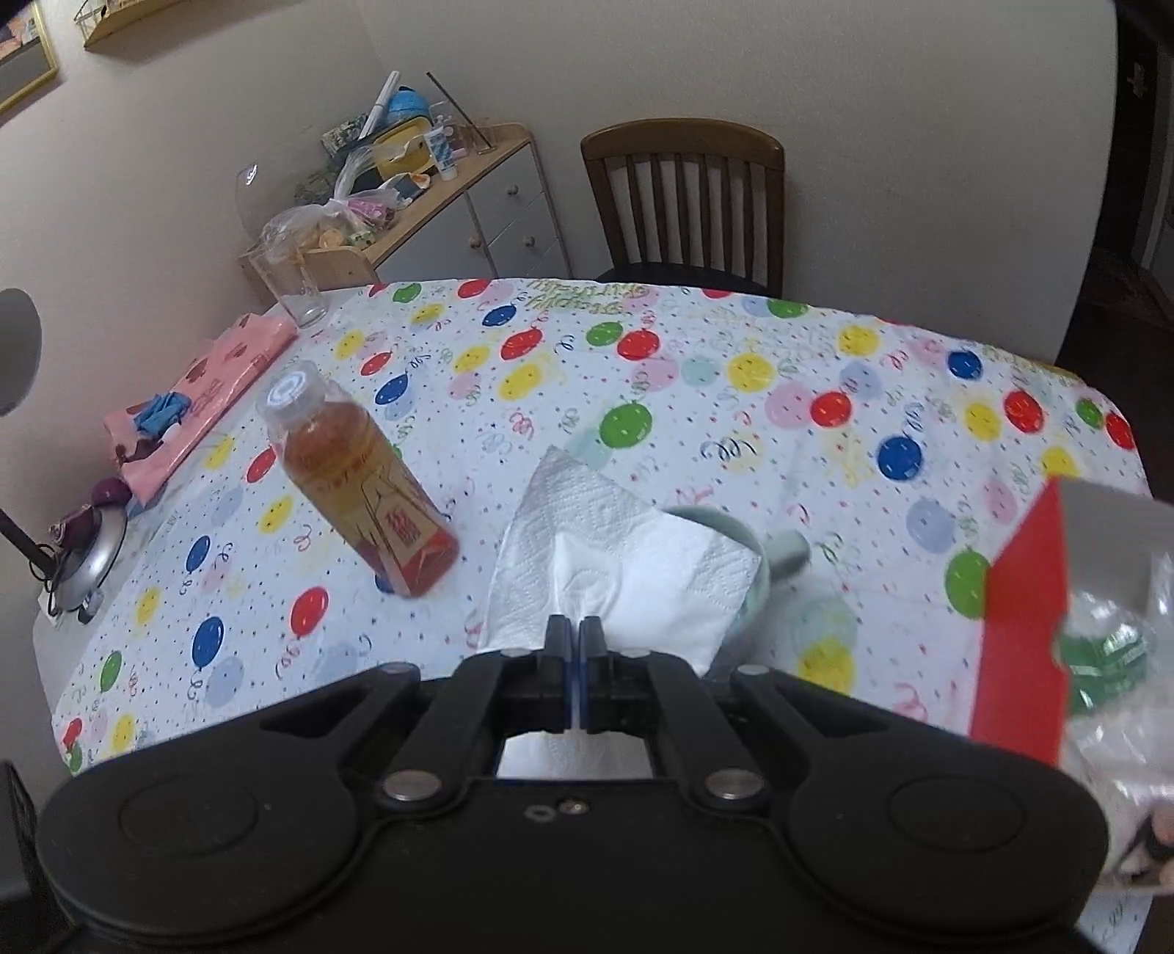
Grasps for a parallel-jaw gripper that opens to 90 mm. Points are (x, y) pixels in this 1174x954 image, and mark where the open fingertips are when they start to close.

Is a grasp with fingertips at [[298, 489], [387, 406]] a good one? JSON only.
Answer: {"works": false, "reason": "misses"}

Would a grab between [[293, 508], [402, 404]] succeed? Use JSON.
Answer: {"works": false, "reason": "misses"}

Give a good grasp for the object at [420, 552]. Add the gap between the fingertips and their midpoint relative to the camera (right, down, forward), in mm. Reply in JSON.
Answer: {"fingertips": [[256, 467], [349, 376]], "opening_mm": 79, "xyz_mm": [-162, -48, 294]}

